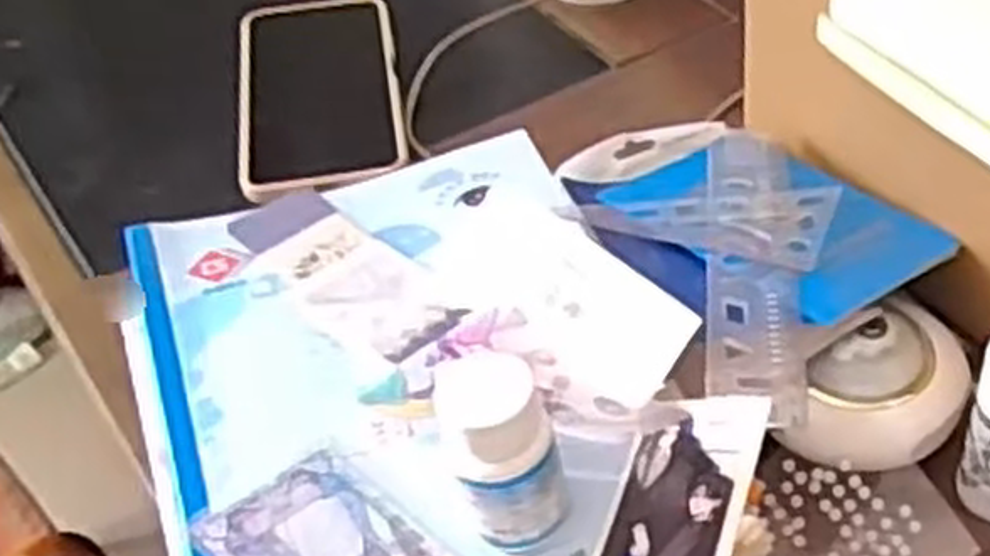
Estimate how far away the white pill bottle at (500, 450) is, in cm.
40.9
